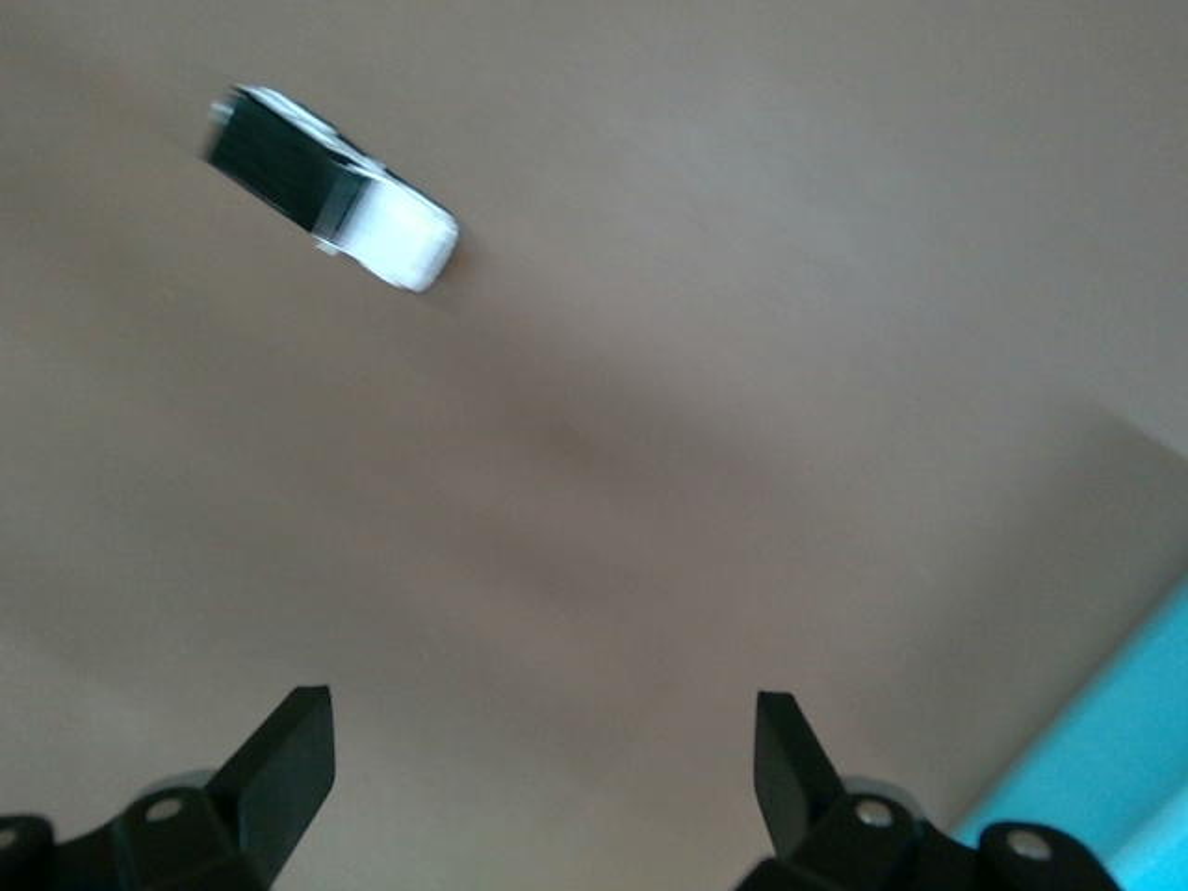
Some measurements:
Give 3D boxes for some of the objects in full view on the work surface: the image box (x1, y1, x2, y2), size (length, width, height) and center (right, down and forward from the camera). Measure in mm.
- white toy car: [206, 85, 458, 291]; [129, 50, 47]; [-136, -138, 390] mm

